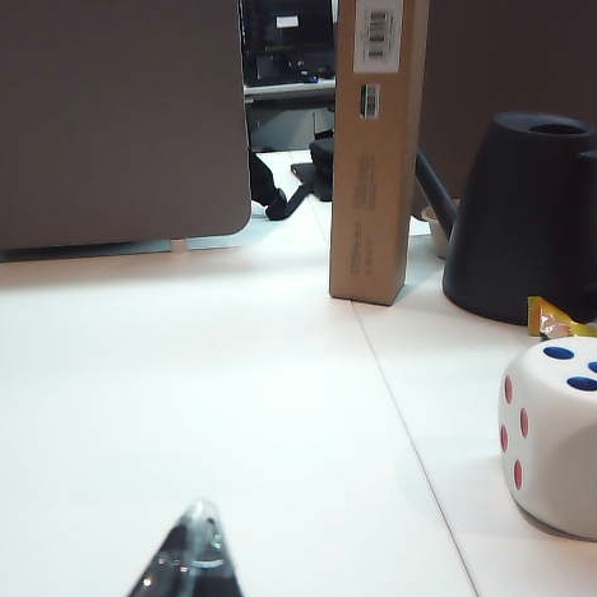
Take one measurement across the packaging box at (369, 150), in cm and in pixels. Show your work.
Actual span ≈ 7.4 cm
Edge pixels: (336, 149), (415, 152)
Apparent span = √((415 − 336)² + (152 − 149)²) = 79 px
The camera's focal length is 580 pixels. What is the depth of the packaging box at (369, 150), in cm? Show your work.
Depth = focal length × actual span / apparent span = 580 × 7.4 / 79 = 54.3 cm
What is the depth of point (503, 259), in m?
0.529
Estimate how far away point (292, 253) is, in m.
0.753
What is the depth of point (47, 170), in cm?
72.4
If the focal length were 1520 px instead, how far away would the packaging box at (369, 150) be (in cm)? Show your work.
Depth = focal length × actual span / apparent span = 1520 × 7.4 / 79 = 142.4 cm
